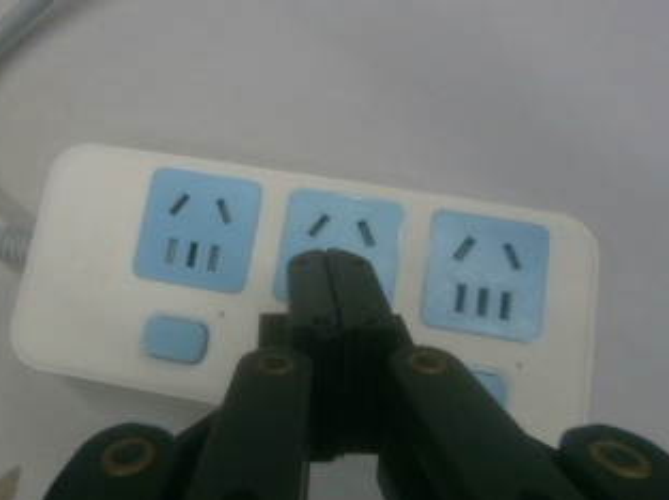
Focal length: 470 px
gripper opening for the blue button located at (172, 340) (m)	0.012
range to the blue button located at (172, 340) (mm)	131
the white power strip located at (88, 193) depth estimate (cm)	14.0
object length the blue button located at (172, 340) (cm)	1.8
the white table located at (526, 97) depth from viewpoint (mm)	170
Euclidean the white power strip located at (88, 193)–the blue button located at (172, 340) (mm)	52
